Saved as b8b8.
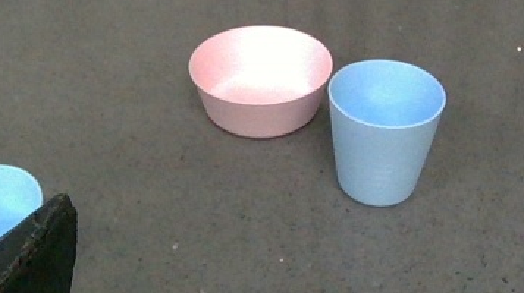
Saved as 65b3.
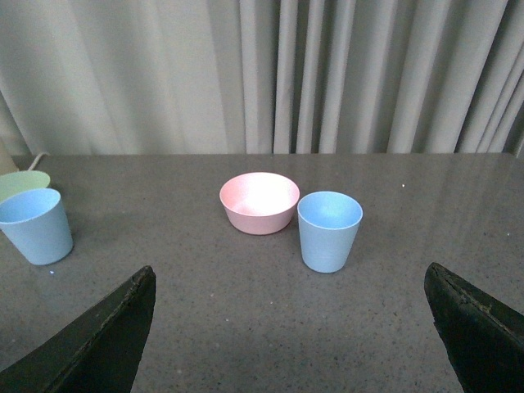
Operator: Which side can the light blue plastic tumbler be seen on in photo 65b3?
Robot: left
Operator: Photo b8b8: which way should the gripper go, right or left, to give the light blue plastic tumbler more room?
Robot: left
